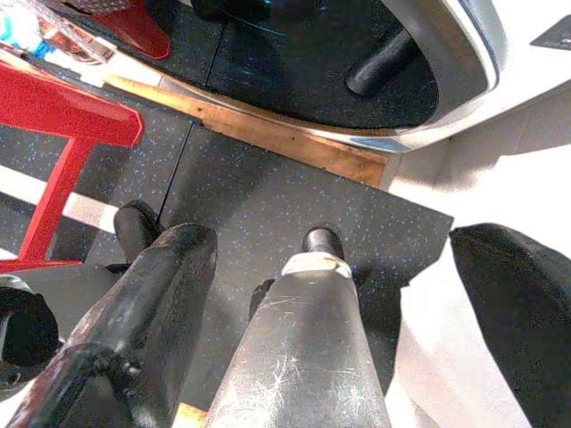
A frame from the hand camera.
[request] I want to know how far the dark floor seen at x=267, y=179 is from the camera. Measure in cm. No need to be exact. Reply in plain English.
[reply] In camera coordinates, the dark floor seen at x=267, y=179 has a depth of 62 centimeters.
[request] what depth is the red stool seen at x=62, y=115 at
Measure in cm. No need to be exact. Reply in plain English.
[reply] The distance between the lens and the red stool seen at x=62, y=115 is 47 centimeters.
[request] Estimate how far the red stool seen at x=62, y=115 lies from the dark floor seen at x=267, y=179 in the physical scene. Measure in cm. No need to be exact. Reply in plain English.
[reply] The dark floor seen at x=267, y=179 and the red stool seen at x=62, y=115 are 31 centimeters apart.
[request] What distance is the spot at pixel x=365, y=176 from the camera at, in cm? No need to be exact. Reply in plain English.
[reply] As far as I can tell, the spot at pixel x=365, y=176 is 66 centimeters from the camera.
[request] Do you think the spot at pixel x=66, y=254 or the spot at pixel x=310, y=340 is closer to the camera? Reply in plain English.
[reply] Of the spot at pixel x=310, y=340 and the spot at pixel x=66, y=254, the one nearer the lens is the spot at pixel x=310, y=340.
